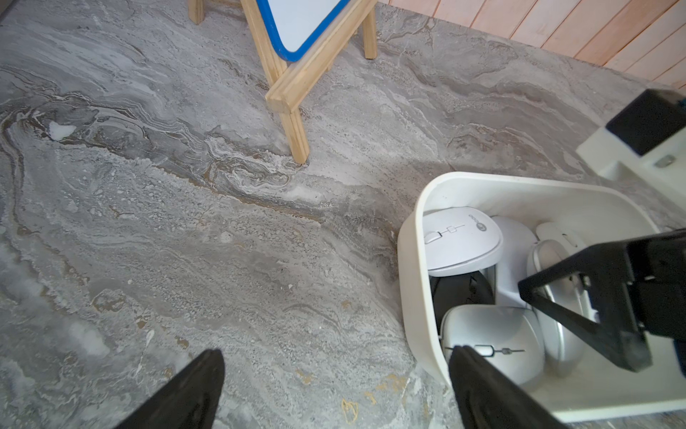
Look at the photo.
Question: Which is closer to the camera if you compare pixel x=94, y=198 and pixel x=573, y=330? Answer in a sentence.
Answer: Pixel x=573, y=330 is the nearer one.

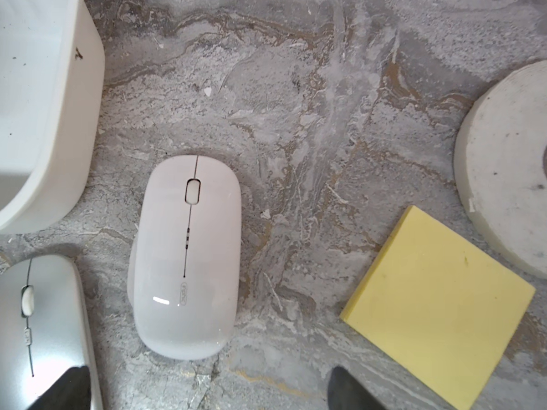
Question: Which is closer to the camera if you compare pixel x=13, y=230 and pixel x=26, y=140? Answer in a sentence.
Answer: Pixel x=13, y=230 is the nearer one.

